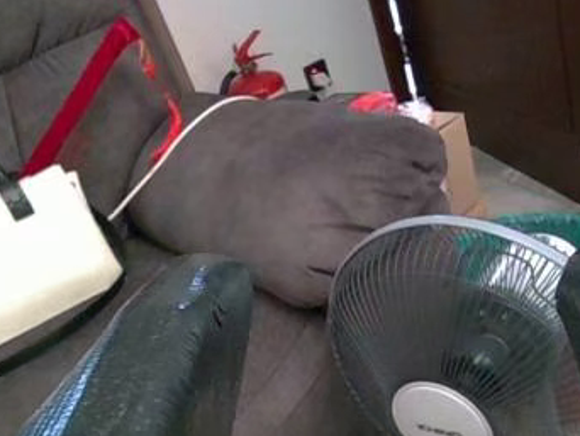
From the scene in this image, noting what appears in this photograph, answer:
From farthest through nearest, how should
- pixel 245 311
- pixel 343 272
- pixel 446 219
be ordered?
pixel 343 272, pixel 446 219, pixel 245 311

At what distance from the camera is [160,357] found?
0.231 ft

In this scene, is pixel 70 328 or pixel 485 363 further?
pixel 70 328

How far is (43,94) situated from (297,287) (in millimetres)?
571

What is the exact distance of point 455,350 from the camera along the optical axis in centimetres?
62.8

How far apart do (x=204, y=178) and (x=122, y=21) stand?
302 millimetres

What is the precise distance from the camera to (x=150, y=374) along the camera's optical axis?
0.07 meters

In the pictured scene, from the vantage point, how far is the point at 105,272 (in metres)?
0.97

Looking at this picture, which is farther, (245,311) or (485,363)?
(485,363)

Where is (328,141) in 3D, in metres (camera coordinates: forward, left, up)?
(0.859, -0.049, 0.095)

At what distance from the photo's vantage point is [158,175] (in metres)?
1.08

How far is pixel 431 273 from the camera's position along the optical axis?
24.79 inches

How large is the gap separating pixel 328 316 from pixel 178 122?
51.5cm

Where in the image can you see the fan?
(468, 377)

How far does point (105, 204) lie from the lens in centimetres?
111.3

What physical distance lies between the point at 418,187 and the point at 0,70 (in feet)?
2.30

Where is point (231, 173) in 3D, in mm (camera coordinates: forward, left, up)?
(933, 76, 59)

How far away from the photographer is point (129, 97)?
1.15 m
